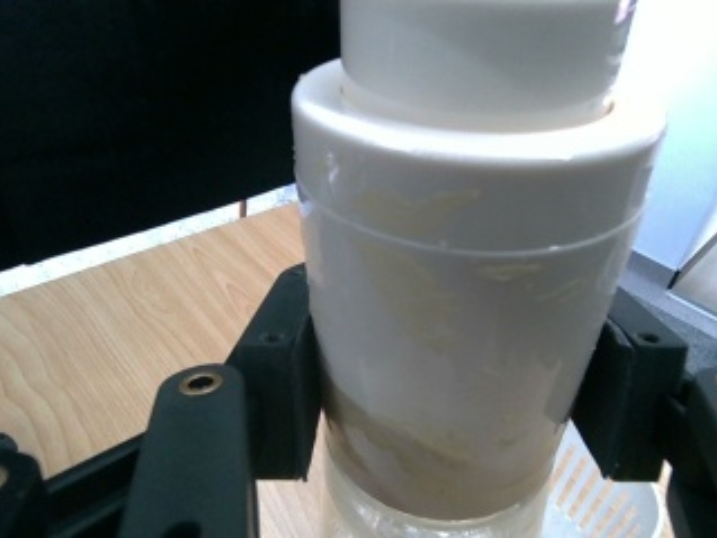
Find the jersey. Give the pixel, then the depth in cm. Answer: not in this picture
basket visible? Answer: yes
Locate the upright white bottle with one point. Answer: (x=471, y=279)
